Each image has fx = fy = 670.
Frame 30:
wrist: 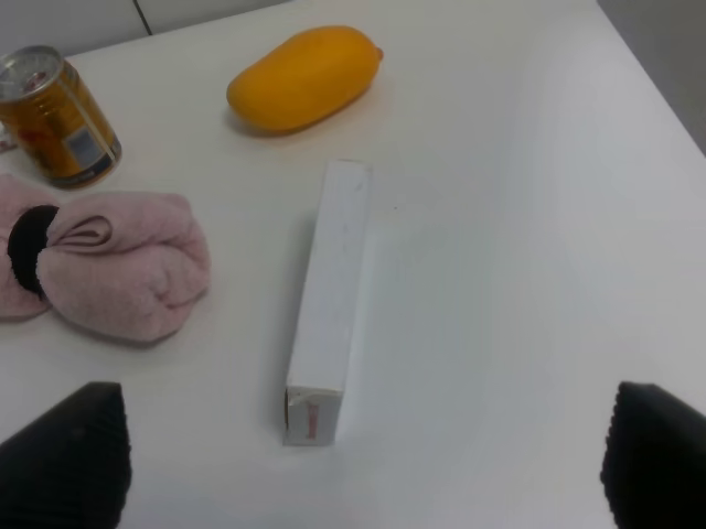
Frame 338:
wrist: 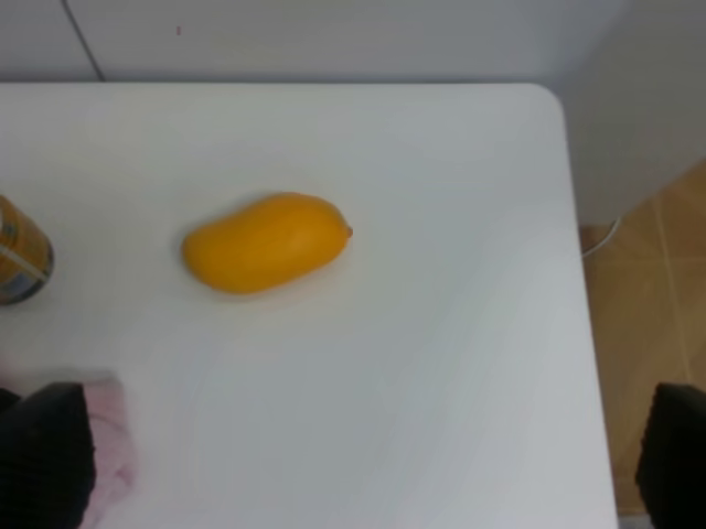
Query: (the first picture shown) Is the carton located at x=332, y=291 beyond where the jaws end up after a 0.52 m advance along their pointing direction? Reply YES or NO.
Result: NO
